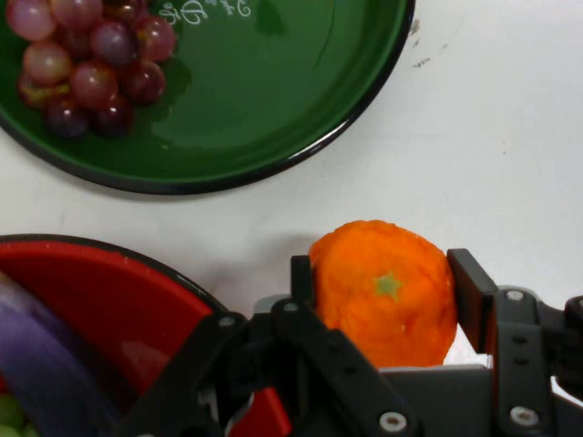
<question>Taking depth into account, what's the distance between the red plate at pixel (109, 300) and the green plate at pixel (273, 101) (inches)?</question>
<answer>4.9 inches</answer>
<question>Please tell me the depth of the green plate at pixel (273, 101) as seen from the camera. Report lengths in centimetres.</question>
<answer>27.7 centimetres</answer>
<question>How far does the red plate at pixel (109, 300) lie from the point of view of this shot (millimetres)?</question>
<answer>243 millimetres</answer>
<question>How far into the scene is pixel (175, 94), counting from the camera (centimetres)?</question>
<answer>27.8 centimetres</answer>
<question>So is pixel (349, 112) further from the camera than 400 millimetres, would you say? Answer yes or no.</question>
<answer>no</answer>
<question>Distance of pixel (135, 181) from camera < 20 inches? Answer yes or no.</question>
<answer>yes</answer>
